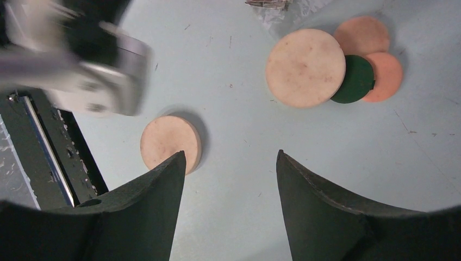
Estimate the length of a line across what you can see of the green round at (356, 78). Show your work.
Actual size ~ 4.8 cm
Edges: (348, 102), (363, 58)
Apparent size = sqrt((363 - 348)**2 + (102 - 58)**2) = 46 px
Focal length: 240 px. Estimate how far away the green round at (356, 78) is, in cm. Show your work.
Distance = focal length * actual size / apparent size = 240 * 4.8 / 46 = 25.0 cm
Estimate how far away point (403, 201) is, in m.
0.256
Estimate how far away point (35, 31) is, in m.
0.094
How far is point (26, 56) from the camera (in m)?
0.093
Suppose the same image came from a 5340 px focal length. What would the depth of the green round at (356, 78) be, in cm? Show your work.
Distance = focal length * actual size / apparent size = 5340 * 4.8 / 46 = 557.2 cm
